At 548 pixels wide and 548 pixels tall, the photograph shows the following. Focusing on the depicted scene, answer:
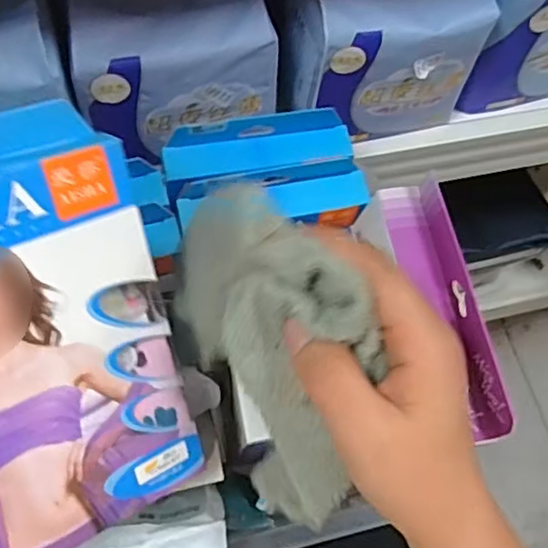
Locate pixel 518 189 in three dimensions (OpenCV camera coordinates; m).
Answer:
(0.309, -0.107, 0.811)

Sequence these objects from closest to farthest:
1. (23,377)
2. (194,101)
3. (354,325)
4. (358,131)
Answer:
1. (354,325)
2. (23,377)
3. (194,101)
4. (358,131)

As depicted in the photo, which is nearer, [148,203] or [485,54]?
[148,203]

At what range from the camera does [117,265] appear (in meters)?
0.292

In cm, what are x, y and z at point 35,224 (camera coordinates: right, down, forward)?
(-9.9, -2.1, 26.9)

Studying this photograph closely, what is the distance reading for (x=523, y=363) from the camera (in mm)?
1069

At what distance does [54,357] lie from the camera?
28.9 centimetres

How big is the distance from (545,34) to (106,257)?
0.342 meters

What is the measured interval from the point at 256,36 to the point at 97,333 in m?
0.201

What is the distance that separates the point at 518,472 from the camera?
1019mm

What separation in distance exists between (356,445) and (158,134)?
0.254 meters

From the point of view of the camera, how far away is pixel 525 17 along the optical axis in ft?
1.361

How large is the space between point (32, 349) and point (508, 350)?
0.940 metres

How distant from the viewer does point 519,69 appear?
18.40 inches

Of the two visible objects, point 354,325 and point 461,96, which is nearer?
point 354,325

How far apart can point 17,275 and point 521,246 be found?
0.619 meters

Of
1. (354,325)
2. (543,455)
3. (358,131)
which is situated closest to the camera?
(354,325)

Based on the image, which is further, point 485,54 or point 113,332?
point 485,54

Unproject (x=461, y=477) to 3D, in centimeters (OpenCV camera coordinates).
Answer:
(7.5, 8.1, 26.3)

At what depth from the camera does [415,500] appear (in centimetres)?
26.1

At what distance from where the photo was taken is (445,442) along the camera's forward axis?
0.259 m

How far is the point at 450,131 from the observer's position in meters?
0.499

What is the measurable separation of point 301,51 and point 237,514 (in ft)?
0.998
